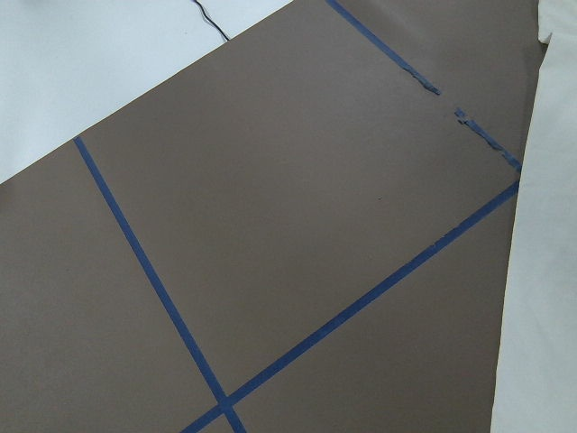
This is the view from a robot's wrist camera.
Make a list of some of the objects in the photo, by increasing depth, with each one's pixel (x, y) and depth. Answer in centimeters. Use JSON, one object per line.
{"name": "white cloth", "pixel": [536, 381], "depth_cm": 38.3}
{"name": "blue tape", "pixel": [461, 115], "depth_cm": 49.9}
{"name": "blue tape", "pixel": [397, 59], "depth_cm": 54.3}

